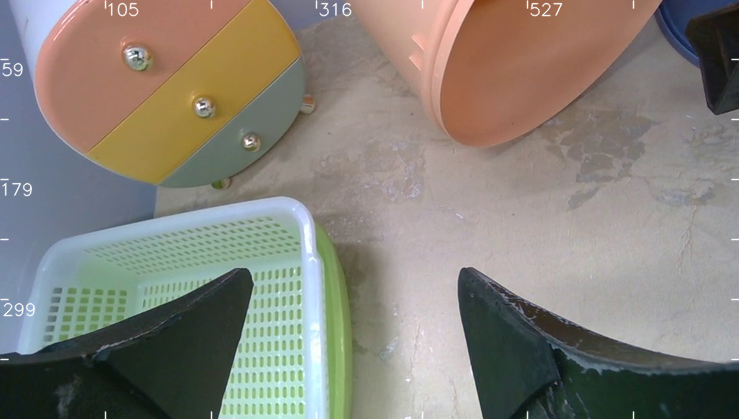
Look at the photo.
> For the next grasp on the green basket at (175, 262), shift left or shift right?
left
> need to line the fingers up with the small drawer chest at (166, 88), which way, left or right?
left
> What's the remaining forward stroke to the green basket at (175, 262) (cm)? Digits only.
17.0
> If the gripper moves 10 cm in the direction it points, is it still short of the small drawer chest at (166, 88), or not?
yep
